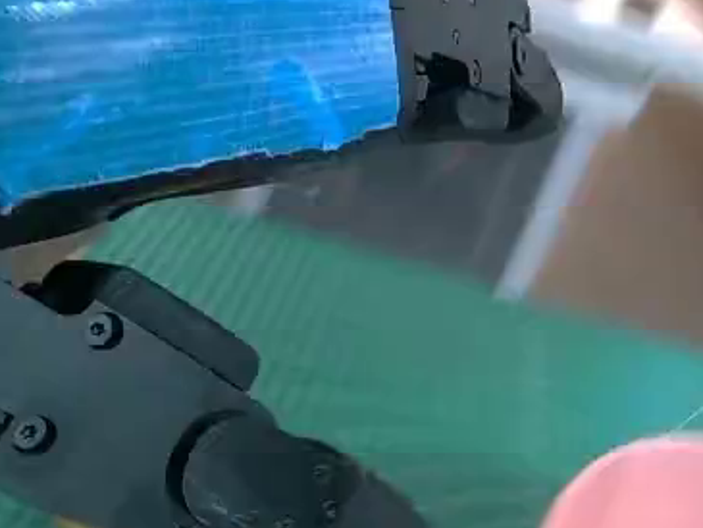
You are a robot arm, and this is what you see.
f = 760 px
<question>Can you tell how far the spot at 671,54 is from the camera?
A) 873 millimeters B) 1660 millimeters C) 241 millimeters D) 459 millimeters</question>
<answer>A</answer>
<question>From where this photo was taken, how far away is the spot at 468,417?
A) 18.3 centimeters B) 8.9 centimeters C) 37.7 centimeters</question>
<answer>C</answer>
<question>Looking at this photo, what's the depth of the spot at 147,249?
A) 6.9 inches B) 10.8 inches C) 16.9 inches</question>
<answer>C</answer>
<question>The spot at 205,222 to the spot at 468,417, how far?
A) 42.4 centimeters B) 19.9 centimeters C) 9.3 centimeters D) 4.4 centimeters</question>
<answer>B</answer>
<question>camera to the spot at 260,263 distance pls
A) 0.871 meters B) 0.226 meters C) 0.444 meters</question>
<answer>C</answer>
